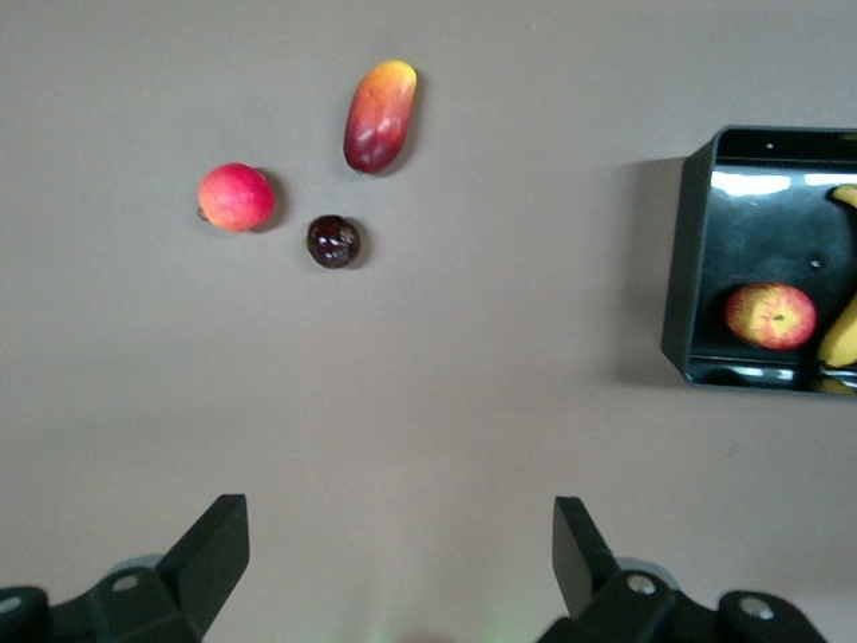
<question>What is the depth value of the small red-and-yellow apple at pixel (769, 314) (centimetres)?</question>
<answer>Roughly 51.0 centimetres from the viewpoint.</answer>
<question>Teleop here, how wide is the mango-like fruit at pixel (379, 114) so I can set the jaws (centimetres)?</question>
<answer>I'd put it at 6.3 centimetres.</answer>
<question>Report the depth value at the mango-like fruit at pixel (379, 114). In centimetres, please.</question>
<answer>That's 53.6 centimetres.</answer>
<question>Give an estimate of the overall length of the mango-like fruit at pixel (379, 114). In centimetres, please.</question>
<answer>It comes to about 11.4 centimetres.</answer>
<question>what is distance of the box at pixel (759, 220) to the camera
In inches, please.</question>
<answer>Close to 22.0 inches.</answer>
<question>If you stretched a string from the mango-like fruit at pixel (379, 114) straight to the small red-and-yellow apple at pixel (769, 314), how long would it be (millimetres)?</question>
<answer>Straight line: 441 millimetres.</answer>
